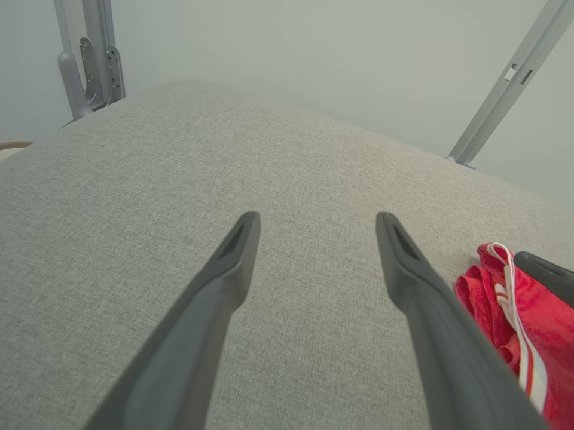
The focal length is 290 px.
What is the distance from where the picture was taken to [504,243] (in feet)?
0.988

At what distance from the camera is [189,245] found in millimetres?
229

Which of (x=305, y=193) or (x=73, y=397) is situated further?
(x=305, y=193)

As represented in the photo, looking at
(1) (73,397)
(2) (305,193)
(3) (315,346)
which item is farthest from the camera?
(2) (305,193)

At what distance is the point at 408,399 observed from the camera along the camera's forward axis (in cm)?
18.5

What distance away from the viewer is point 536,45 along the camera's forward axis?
0.541 meters

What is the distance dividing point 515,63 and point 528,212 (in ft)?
1.402

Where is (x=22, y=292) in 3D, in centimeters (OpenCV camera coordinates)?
(-16.0, 4.7, 18.4)

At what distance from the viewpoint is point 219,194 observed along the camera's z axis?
0.270 metres

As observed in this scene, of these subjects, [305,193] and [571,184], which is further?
[571,184]

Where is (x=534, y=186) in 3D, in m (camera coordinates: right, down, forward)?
(0.696, -0.079, 0.757)

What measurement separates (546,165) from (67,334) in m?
1.000

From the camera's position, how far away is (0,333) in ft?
0.547

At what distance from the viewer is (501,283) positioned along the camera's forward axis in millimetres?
231

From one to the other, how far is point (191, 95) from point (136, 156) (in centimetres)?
15.9

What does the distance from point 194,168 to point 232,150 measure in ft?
0.169

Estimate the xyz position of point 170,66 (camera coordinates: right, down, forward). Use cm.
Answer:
(-29.1, -37.4, 74.1)

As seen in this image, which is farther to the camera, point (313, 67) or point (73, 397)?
point (313, 67)

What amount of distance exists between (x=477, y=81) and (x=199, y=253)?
2.370 feet

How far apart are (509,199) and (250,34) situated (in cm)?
61.4

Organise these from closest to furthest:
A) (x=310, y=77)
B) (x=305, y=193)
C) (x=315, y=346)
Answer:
(x=315, y=346) → (x=305, y=193) → (x=310, y=77)

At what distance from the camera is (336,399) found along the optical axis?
17.8 centimetres

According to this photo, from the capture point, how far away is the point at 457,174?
0.400 meters
